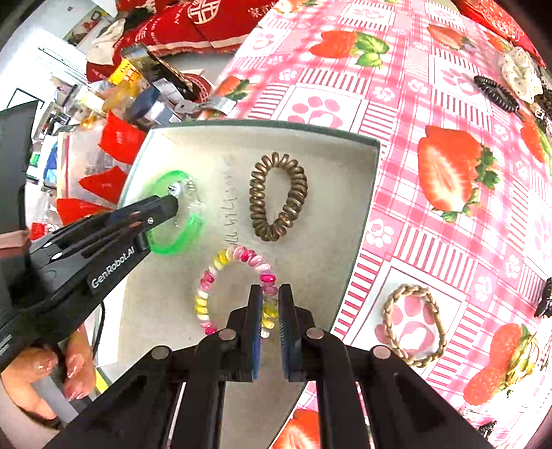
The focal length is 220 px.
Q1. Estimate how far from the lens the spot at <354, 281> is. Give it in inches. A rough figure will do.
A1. 5

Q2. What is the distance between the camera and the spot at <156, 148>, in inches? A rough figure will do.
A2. 8

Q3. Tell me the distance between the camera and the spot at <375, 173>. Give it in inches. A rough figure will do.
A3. 4

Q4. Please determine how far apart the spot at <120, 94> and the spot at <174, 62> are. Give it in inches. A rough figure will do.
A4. 47

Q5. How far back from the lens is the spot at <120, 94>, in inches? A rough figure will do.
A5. 15

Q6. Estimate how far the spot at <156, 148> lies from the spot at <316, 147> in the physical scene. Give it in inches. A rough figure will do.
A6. 6

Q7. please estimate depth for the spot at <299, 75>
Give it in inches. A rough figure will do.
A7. 7

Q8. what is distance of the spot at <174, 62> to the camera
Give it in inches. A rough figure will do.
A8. 45

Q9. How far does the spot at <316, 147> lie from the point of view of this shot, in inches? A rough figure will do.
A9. 5

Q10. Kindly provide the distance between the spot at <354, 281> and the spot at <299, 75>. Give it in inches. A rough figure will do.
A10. 8

